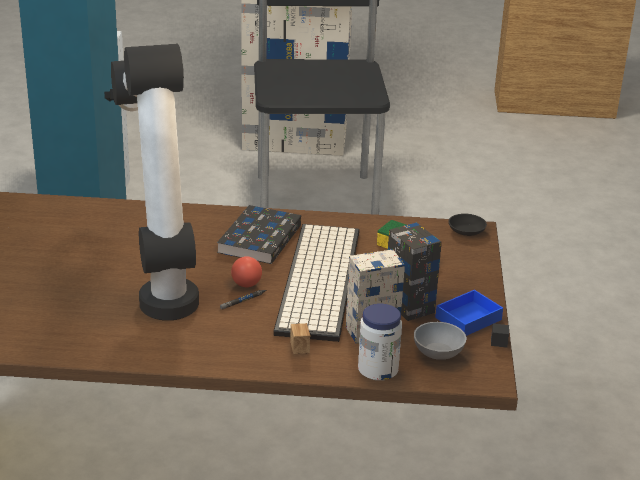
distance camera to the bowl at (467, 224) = 2.7m.
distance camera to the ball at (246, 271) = 2.4m.
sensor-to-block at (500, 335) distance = 2.3m.
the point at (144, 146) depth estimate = 2.2m.
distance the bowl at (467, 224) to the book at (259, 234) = 0.5m.
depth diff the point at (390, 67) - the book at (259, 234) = 2.8m.
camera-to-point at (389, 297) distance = 2.3m.
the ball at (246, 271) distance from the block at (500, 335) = 0.5m.
